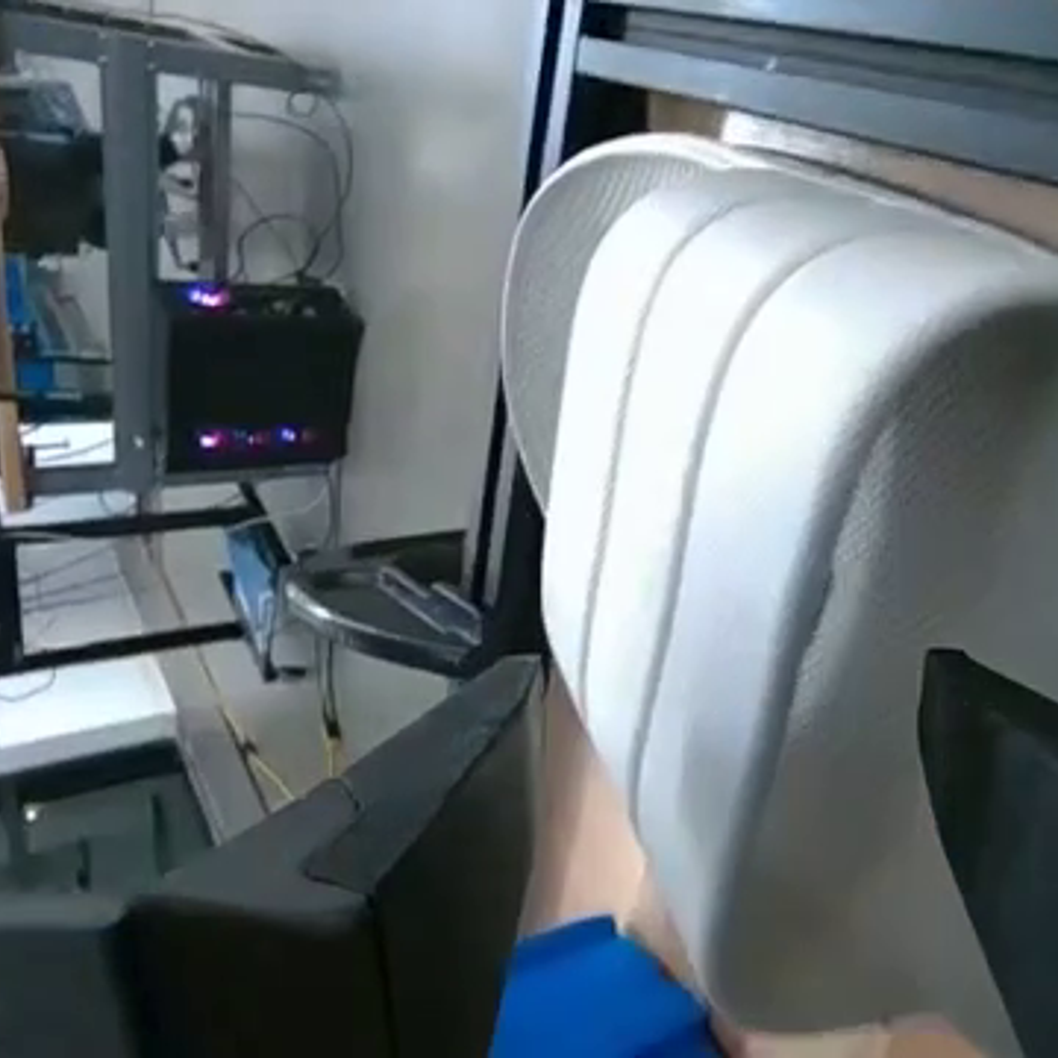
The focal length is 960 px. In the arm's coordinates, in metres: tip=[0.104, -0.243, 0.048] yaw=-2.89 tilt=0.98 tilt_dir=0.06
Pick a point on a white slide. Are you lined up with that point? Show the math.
White slide: pixel (871, 533)
Going straight down, the gripper lands at: (751, 689)
Gap right in the picture ≈ 0.010 m
Gap up in the picture ≈ 0.020 m
Picture right, in the arm's axes = (cos(yaw), sin(yaw)) = (cos(-2.89), sin(-2.89)) = (-0.969, -0.249)
Picture up, in the arm's axes = (-sin(yaw), cos(yaw)) = (0.249, -0.969)
Move = gap right × picture right + gap up × picture up = 0.010 × (-0.969, -0.249) + 0.020 × (0.249, -0.969) = (-0.005, -0.022) m
Target = tip + move = (0.104, -0.243) + (-0.005, -0.022) = (0.099, -0.265) m
Distance to move = √((-0.005)² + (-0.022)²) = 0.023 m
Lined up (within 0.02 m)? 0.023 ≥ 0.02, so no
